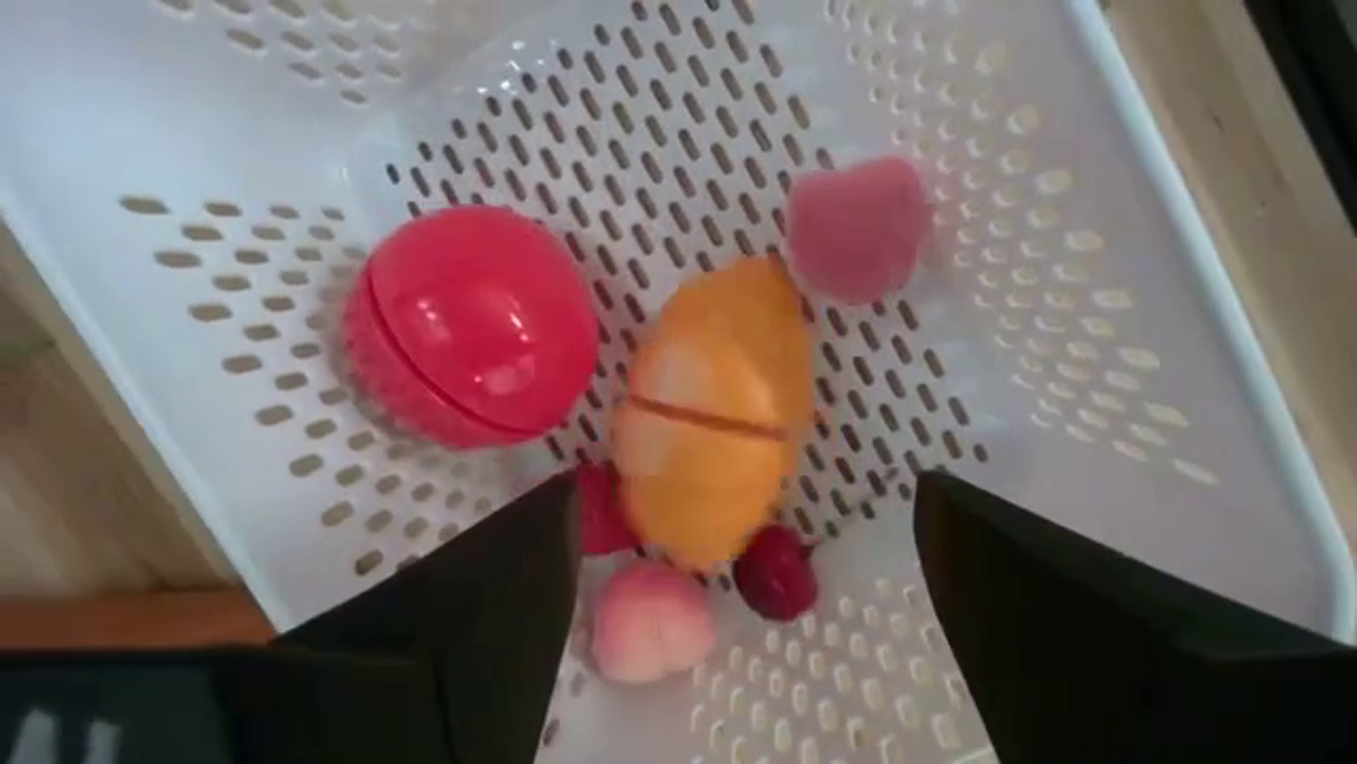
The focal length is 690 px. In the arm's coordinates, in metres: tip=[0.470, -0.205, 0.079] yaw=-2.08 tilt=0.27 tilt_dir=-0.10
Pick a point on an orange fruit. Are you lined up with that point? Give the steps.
Orange fruit: at (715, 414)
Where the gripper would land: (763, 447)
Gap right in the picture ≈ -0.010 m
Gap up in the picture ≈ 0.008 m
Picture right, in the arm's axes = (cos(yaw), sin(yaw)) = (cos(-2.08), sin(-2.08)) = (-0.487, -0.873)
Picture up, in the arm's axes = (-sin(yaw), cos(yaw)) = (0.873, -0.487)
Move = gap right * picture right + gap up * picture up = -0.010 * (-0.487, -0.873) + 0.008 * (0.873, -0.487) = (0.012, 0.005) m
Target = tip + move = (0.470, -0.205) + (0.012, 0.005) = (0.482, -0.200) m
Length of the move = sqrt(0.012^2 + 0.005^2) = 0.013 m
Lined up (within 0.02 m)? 0.013 < 0.02, so yes
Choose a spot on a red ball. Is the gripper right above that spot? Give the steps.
Red ball: at (463, 325)
Where the gripper would land: (763, 447)
Gap right in the picture ≈ -0.058 m
Gap up in the picture ≈ 0.027 m
Picture right, in the arm's axes = (cos(yaw), sin(yaw)) = (cos(-2.08), sin(-2.08)) = (-0.487, -0.873)
Picture up, in the arm's axes = (-sin(yaw), cos(yaw)) = (0.873, -0.487)
Move = gap right * picture right + gap up * picture up = -0.058 * (-0.487, -0.873) + 0.027 * (0.873, -0.487) = (0.052, 0.037) m
Target = tip + move = (0.470, -0.205) + (0.052, 0.037) = (0.522, -0.168) m
Length of the move = sqrt(0.052^2 + 0.037^2) = 0.064 m
Lined up (within 0.02 m)? 0.064 >= 0.02, so no
